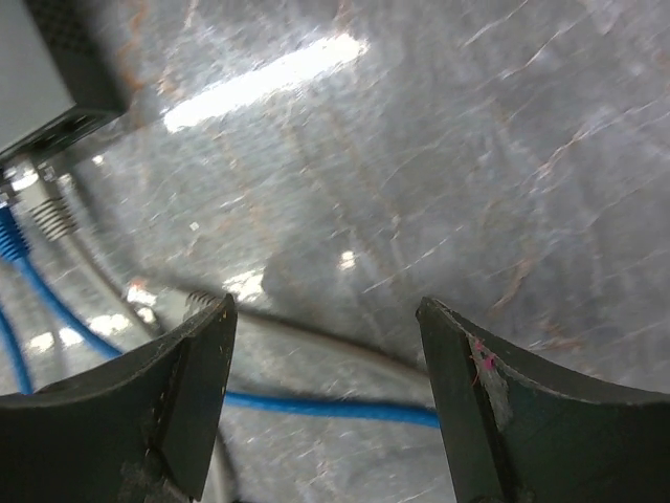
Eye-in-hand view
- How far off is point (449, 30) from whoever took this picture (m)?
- About 0.130m
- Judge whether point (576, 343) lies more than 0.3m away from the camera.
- No
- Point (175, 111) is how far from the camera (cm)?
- About 15.7cm
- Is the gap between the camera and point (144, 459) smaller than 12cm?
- Yes
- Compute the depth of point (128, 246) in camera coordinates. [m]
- About 0.177m
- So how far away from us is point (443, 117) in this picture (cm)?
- About 13.6cm
